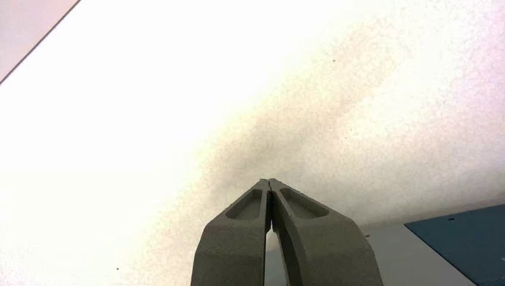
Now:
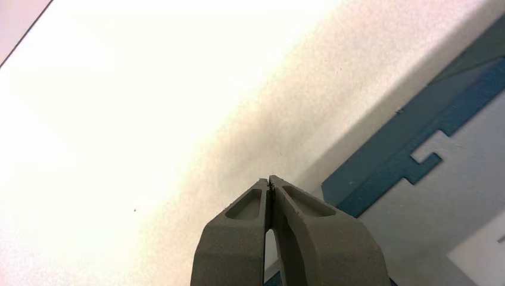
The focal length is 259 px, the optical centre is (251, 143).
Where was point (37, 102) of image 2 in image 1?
[35, 152]
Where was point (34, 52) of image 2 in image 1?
[37, 102]
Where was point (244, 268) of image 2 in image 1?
on the gripper
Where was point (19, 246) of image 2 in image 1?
out of view
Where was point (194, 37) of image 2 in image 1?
[200, 101]
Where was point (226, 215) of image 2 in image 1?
on the gripper
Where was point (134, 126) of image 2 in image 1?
[133, 185]
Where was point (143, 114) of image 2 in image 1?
[144, 174]
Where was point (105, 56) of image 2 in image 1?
[108, 112]
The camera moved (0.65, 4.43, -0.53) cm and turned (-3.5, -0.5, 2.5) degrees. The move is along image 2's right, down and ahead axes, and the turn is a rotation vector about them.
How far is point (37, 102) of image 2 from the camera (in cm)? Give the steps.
In image 1: (35, 152)
Lens distortion: small
With the camera's turn undone = (35, 152) rotated by (3.5, 0.5, -2.5) degrees = (39, 145)
Shift in y = 145 - 102 = 43 px
Pixels from centre = 145 - 143 = 2 px
Depth = (focal length * move down - pixels from centre * move ahead) / shift = (259 * 4.43 - 2 * (-0.53)) / 43 = (1147.37 - (-1.06)) / 43 = 1148.43 / 43 = 26.7 cm
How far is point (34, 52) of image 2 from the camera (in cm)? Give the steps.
In image 1: (37, 102)
Lens distortion: small
With the camera's turn undone = (37, 102) rotated by (3.5, 0.5, -2.5) degrees = (37, 95)
Shift in y = 95 - 52 = 43 px
Pixels from centre = 95 - 143 = -48 px
Depth = (focal length * move down - pixels from centre * move ahead) / shift = (259 * 4.43 - (-48) * (-0.53)) / 43 = (1147.37 - 25.44) / 43 = 1121.93 / 43 = 26.1 cm
